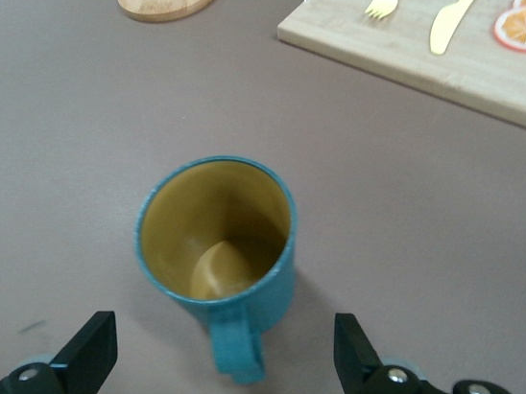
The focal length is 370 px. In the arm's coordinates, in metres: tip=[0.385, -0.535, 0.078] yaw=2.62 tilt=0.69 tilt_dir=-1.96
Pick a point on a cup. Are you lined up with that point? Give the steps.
Cup: at (217, 227)
Going straight down, the gripper lands at: (226, 336)
Gap right in the picture ≈ -0.018 m
Gap up in the picture ≈ 0.088 m
Picture right, in the arm's axes = (cos(yaw), sin(yaw)) = (cos(2.62), sin(2.62)) = (-0.867, 0.498)
Picture up, in the arm's axes = (-sin(yaw), cos(yaw)) = (-0.498, -0.867)
Move = gap right · picture right + gap up · picture up = -0.018 · (-0.867, 0.498) + 0.088 · (-0.498, -0.867) = (-0.028, -0.085) m
Target = tip + move = (0.385, -0.535) + (-0.028, -0.085) = (0.357, -0.620) m
Distance to move = √((-0.028)² + (-0.085)²) = 0.089 m
Lined up (within 0.02 m)? 0.089 ≥ 0.02, so no
